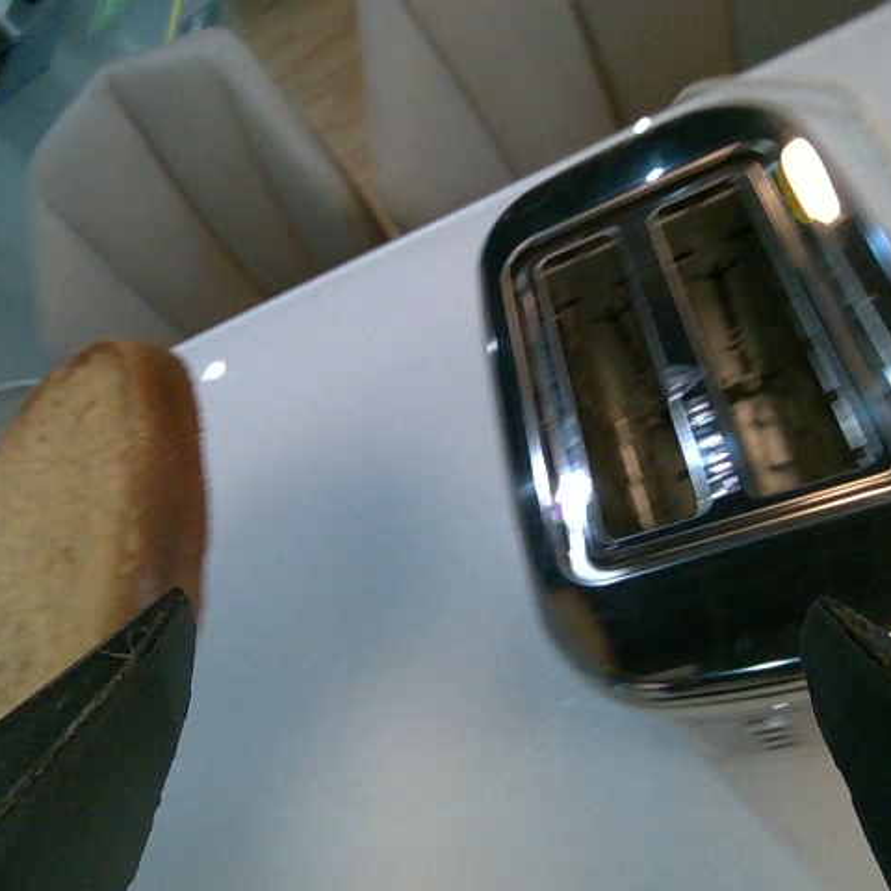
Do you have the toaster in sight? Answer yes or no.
Yes
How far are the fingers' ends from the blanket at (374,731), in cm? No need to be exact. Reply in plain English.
I can't tell, because I don't see any blanket.
